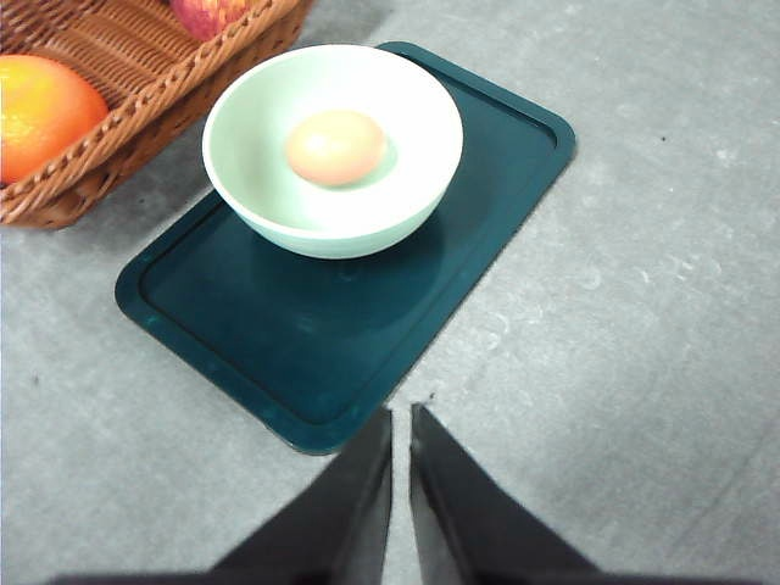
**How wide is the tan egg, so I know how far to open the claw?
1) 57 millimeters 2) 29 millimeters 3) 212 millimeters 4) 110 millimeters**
1) 57 millimeters

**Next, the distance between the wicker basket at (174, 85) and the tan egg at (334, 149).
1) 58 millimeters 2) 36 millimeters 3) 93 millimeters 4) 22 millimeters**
3) 93 millimeters

